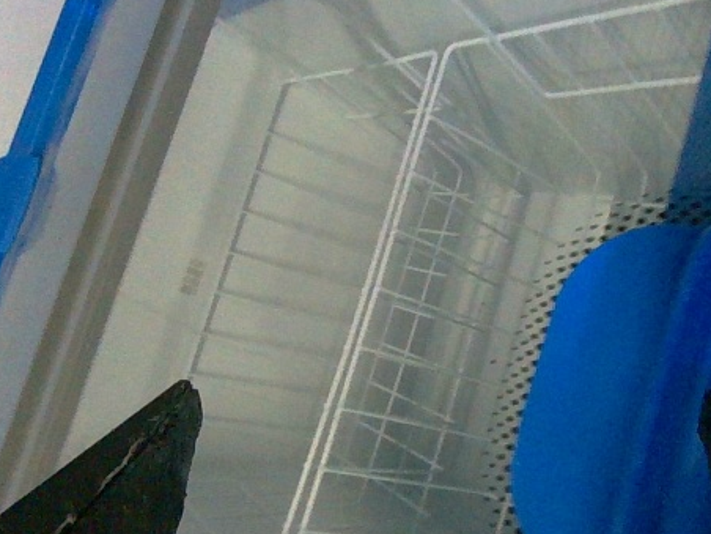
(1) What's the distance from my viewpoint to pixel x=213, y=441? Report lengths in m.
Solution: 0.567 m
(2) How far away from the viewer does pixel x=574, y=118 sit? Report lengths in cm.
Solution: 44.1 cm
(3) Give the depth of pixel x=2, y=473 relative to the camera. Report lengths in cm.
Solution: 27.1 cm
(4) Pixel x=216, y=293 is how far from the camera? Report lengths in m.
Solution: 0.561 m
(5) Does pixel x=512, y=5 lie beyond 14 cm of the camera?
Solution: yes
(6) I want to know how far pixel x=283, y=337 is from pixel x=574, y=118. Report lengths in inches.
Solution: 13.0 in
